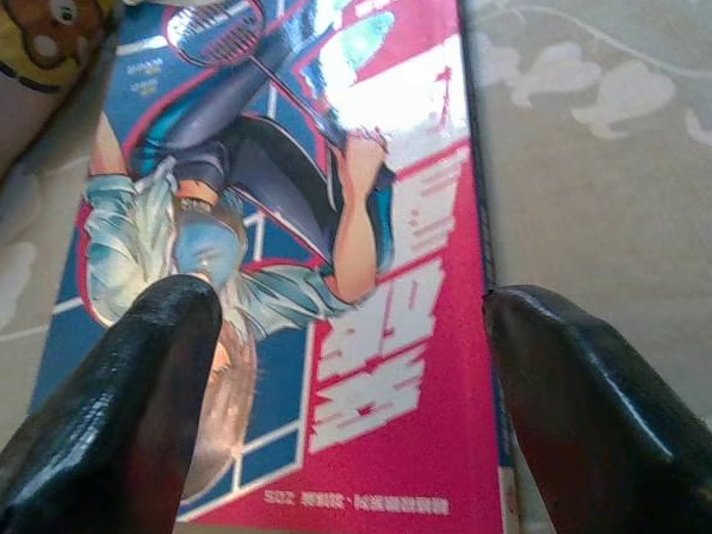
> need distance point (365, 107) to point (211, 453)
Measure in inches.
4.7 inches
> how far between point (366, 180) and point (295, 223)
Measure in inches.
1.1 inches
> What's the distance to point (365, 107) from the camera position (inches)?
6.5 inches
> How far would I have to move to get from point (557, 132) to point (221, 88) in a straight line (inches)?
5.0 inches
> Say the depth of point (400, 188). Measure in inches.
5.8 inches
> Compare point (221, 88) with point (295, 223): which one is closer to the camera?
point (295, 223)
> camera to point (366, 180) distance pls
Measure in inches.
6.0 inches
